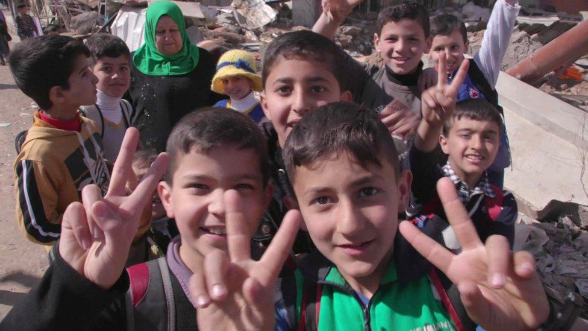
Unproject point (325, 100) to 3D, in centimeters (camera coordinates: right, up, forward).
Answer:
(13, 26, 177)

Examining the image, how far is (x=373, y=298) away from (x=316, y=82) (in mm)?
902

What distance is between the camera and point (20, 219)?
76.8 inches

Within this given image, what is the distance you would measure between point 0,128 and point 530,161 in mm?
7107

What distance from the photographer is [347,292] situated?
1.28 metres

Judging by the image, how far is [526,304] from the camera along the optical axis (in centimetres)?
105

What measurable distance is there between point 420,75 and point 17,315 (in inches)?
86.7

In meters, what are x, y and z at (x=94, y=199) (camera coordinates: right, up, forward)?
(-0.55, -0.09, 1.20)

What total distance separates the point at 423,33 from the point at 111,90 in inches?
78.6

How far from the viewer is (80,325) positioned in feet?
3.78

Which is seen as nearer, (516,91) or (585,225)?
(585,225)

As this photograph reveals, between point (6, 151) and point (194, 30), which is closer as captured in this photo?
point (6, 151)

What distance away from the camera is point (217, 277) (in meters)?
1.01

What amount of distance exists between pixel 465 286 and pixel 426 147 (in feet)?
2.38

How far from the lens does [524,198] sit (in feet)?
13.5

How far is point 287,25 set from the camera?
43.1ft

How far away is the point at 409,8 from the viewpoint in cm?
262

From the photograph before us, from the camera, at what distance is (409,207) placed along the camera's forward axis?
183 cm

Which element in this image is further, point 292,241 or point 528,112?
point 528,112

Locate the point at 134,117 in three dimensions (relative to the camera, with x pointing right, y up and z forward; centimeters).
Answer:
(-112, 34, 305)

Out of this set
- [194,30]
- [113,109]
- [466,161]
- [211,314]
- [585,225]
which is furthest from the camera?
[194,30]

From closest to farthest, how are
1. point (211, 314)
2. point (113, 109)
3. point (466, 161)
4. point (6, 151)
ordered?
point (211, 314) < point (466, 161) < point (113, 109) < point (6, 151)

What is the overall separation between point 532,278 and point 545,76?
591 centimetres
